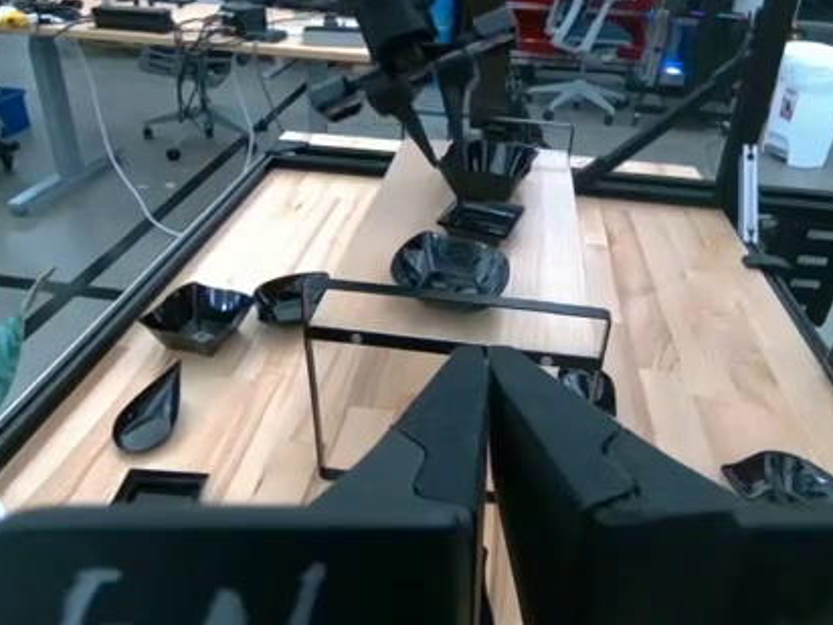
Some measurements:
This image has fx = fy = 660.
### In this photo, with respect to the small glossy black square plate seen at <476, 219>, does the glossy black teardrop-shaped mini plate seen at <148, 415> appear left or right?
left

### On the screen, which way vertically is the glossy black teardrop-shaped mini plate seen at <148, 415> from the glossy black pointed plate seen at <197, 314>? Up or down?
down

### Pretend the robot grabs the glossy black pointed plate seen at <197, 314> and brings it to the small glossy black square plate seen at <476, 219>. Does the gripper carry it left or right in the frame?
right

### Given a maximum jaw aperture of 4 cm, is the glossy black pointed plate seen at <197, 314> too wide to be grasped between the jaws? Yes or no?
yes

